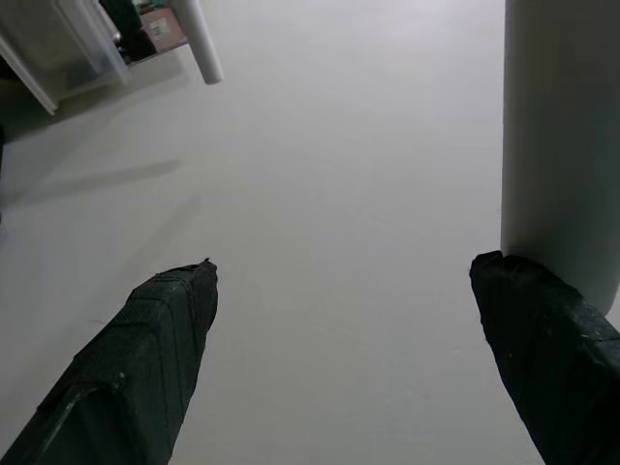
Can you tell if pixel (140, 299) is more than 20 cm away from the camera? Nope
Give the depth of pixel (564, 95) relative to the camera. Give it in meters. Depth: 0.068 m.
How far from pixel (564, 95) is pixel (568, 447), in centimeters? About 6.1 cm.
